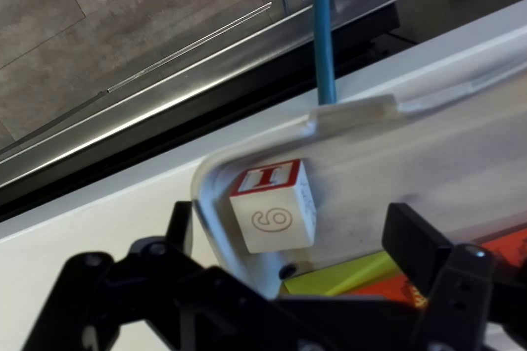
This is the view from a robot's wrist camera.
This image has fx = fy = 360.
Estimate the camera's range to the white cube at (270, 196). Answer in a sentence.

The white cube at (270, 196) sits 15.4 cm from the camera.

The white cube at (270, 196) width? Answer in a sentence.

The white cube at (270, 196) has a width of 3.6 cm.

